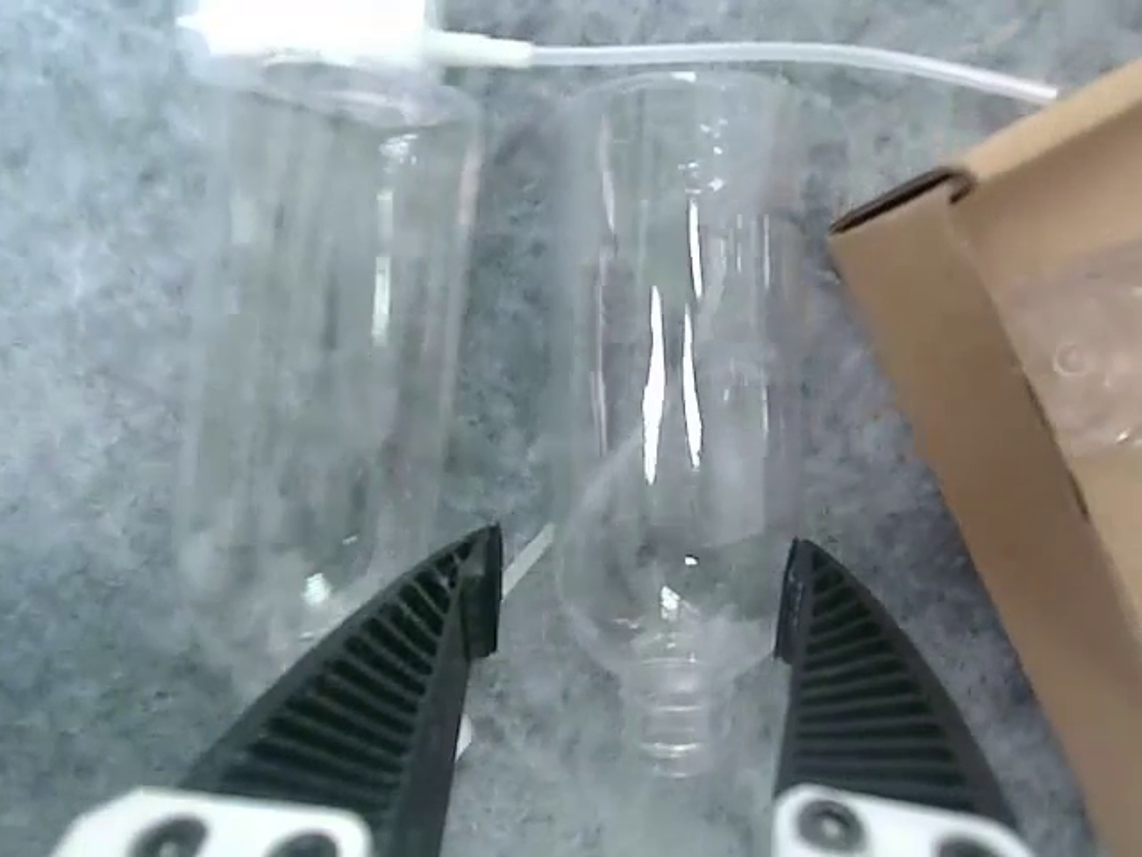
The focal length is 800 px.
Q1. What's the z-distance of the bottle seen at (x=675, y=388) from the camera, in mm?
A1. That's 153mm.

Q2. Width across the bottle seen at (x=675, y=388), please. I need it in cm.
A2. Somewhere near 4.9cm.

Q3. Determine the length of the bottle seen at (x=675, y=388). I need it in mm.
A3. It's 139mm long.

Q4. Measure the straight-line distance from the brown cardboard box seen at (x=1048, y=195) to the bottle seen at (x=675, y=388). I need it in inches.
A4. Straight line: 3.3in.

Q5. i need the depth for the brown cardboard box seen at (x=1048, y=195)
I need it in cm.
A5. Somewhere near 16.0cm.

